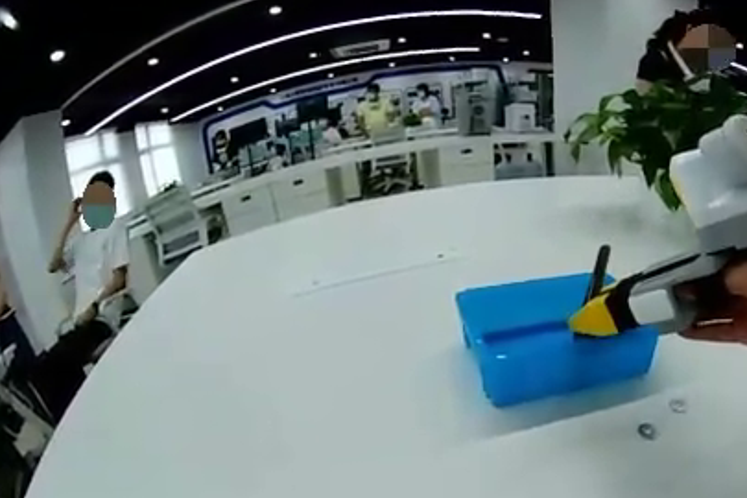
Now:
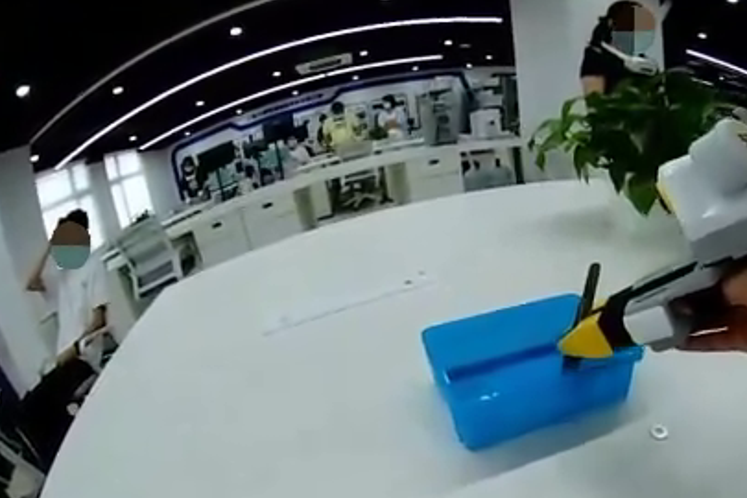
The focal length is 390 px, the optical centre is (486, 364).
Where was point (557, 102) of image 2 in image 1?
[595, 98]
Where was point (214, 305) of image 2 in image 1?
[243, 268]
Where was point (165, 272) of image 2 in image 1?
[190, 240]
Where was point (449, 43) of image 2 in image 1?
[487, 36]
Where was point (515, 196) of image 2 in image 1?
[545, 187]
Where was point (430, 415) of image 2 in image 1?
[455, 376]
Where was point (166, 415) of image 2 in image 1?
[188, 366]
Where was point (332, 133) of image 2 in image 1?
[366, 117]
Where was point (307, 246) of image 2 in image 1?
[336, 220]
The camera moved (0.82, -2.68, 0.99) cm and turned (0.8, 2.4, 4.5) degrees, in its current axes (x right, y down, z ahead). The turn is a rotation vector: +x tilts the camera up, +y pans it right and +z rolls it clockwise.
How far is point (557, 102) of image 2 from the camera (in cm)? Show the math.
In image 1: (595, 98)
Lens distortion: too large to triangulate
Depth by eye: about 234.5 cm
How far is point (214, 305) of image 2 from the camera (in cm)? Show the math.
In image 1: (243, 268)
Lens distortion: too large to triangulate
Depth by eye: about 62.6 cm
